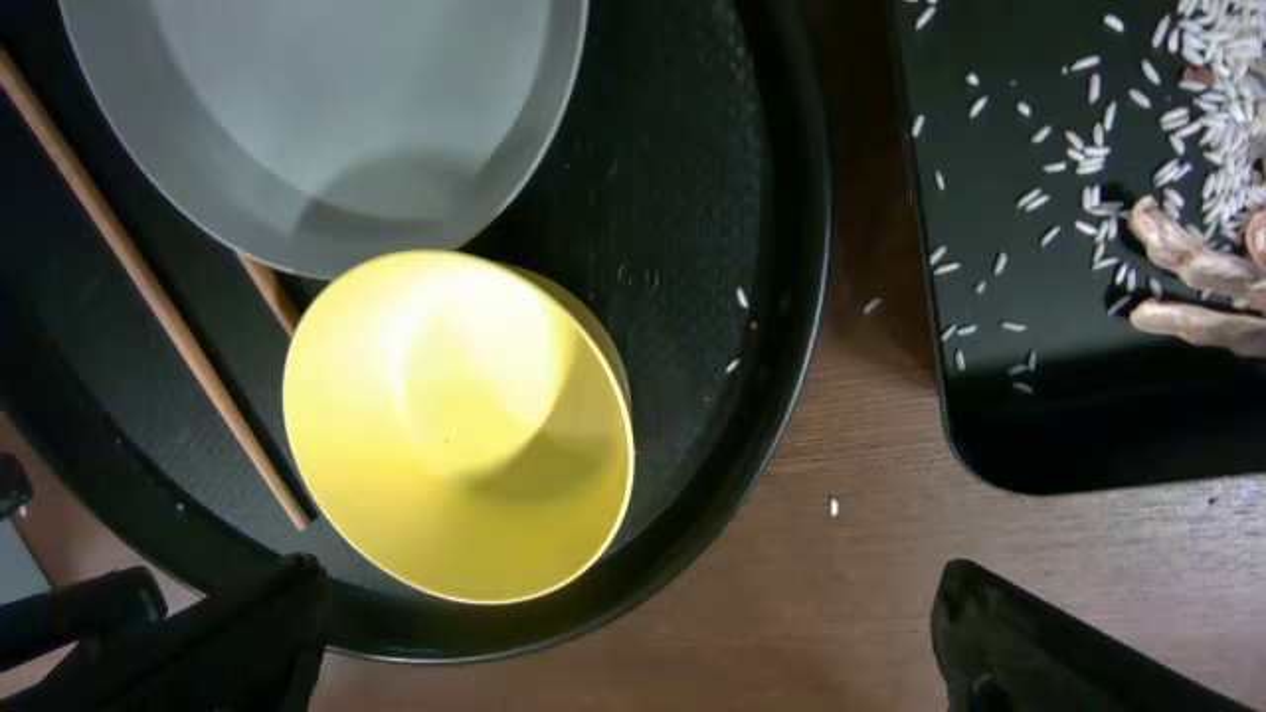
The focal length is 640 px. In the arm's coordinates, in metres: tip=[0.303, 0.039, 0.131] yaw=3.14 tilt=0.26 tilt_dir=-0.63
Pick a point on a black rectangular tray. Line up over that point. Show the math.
Black rectangular tray: pixel (1140, 414)
Going straight down, the gripper lands at: (712, 351)
Gap right in the image ≈ 0.131 m
Gap up in the image ≈ -0.010 m
Image right, in the arm's axes = (cos(yaw), sin(yaw)) = (cos(3.14), sin(3.14)) = (-1.000, 0.002)
Image up, in the arm's axes = (-sin(yaw), cos(yaw)) = (-0.002, -1.000)
Move = gap right × image right + gap up × image up = 0.131 × (-1.000, 0.002) + (-0.010) × (-0.002, -1.000) = (-0.131, 0.010) m
Goal = tip + move = (0.303, 0.039) + (-0.131, 0.010) = (0.172, 0.049) m
Length of the move = √((-0.131)² + 0.010²) = 0.131 m
Lined up before the move (within 0.02 m)? 0.131 ≥ 0.02, so no
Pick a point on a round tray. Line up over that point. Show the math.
Round tray: pixel (669, 210)
Going straight down, the gripper lands at: (712, 351)
Gap right in the image ≈ -0.015 m
Gap up in the image ≈ 0.048 m
Image right, in the arm's axes = (cos(yaw), sin(yaw)) = (cos(3.14), sin(3.14)) = (-1.000, 0.002)
Image up, in the arm's axes = (-sin(yaw), cos(yaw)) = (-0.002, -1.000)
Move = gap right × image right + gap up × image up = -0.015 × (-1.000, 0.002) + 0.048 × (-0.002, -1.000) = (0.015, -0.048) m
Goal = tip + move = (0.303, 0.039) + (0.015, -0.048) = (0.318, -0.009) m
Length of the move = √(0.015² + (-0.048)²) = 0.050 m
Lined up before the move (within 0.02 m)? 0.050 ≥ 0.02, so no
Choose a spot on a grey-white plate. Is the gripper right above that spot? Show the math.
Grey-white plate: pixel (337, 125)
Going straight down, the gripper lands at: (712, 351)
Gap right in the image ≈ -0.136 m
Gap up in the image ≈ 0.076 m
Image right, in the arm's axes = (cos(yaw), sin(yaw)) = (cos(3.14), sin(3.14)) = (-1.000, 0.002)
Image up, in the arm's axes = (-sin(yaw), cos(yaw)) = (-0.002, -1.000)
Move = gap right × image right + gap up × image up = -0.136 × (-1.000, 0.002) + 0.076 × (-0.002, -1.000) = (0.136, -0.076) m
Goal = tip + move = (0.303, 0.039) + (0.136, -0.076) = (0.439, -0.037) m
Length of the move = √(0.136² + (-0.076)²) = 0.156 m
Lined up (within 0.02 m)? 0.156 ≥ 0.02, so no
